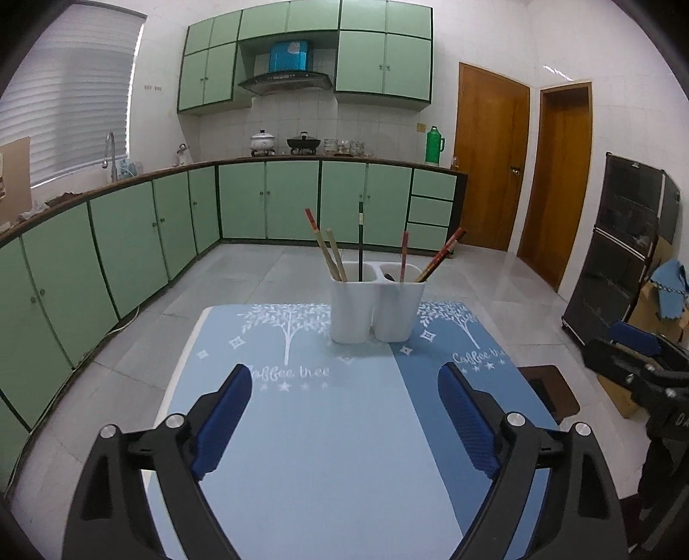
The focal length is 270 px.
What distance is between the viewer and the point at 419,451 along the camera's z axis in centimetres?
27.2

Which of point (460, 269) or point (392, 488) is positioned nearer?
point (392, 488)

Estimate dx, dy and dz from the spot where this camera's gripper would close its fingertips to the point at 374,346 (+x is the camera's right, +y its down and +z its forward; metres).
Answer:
(0.052, 0.055, 0.311)

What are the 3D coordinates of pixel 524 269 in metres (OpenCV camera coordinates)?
(1.848, -0.242, 2.246)

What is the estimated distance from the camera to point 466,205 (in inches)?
97.82

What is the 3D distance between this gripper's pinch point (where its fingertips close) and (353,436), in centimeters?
21.5

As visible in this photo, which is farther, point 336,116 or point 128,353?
point 336,116

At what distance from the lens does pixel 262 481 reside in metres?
0.23

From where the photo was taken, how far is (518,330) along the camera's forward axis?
1350 mm

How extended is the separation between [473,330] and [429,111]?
247.4 centimetres

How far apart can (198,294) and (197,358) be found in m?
1.31

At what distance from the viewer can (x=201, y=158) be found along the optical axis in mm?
2359

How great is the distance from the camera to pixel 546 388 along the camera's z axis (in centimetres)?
66.2

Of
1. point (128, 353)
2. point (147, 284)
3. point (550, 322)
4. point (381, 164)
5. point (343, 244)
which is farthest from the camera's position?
point (343, 244)

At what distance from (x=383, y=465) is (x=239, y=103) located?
2783 millimetres

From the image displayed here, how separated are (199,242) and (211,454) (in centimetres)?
219.0

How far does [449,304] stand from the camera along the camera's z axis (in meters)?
0.57

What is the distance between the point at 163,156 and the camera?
1756 millimetres

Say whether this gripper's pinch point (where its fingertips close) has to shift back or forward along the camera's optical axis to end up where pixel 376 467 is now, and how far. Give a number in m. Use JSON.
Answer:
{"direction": "forward", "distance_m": 0.123}

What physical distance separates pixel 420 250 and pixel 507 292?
0.83 meters

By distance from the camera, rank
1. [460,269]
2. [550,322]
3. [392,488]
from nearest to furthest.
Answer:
[392,488] → [550,322] → [460,269]

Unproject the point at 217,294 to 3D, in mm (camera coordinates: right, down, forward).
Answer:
(-794, 6, 1517)

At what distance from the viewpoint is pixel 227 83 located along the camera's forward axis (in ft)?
5.29

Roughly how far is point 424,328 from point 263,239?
2.05m

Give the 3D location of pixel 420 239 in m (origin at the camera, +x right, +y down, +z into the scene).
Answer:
(0.655, -0.460, 2.166)

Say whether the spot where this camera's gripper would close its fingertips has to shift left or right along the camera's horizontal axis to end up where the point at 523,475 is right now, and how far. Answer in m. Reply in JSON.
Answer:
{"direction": "right", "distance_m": 0.047}

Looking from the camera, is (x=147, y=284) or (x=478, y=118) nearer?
(x=147, y=284)
